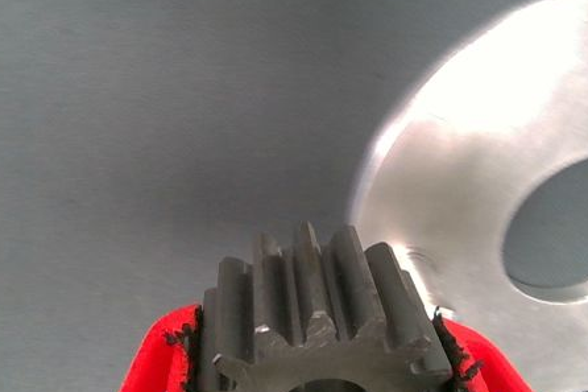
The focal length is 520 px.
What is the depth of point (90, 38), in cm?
12.4
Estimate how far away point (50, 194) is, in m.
0.144
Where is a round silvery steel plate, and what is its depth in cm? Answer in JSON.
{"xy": [534, 107], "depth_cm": 13.2}
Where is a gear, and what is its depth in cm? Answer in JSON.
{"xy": [326, 367], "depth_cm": 7.7}
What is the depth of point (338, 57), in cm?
13.0
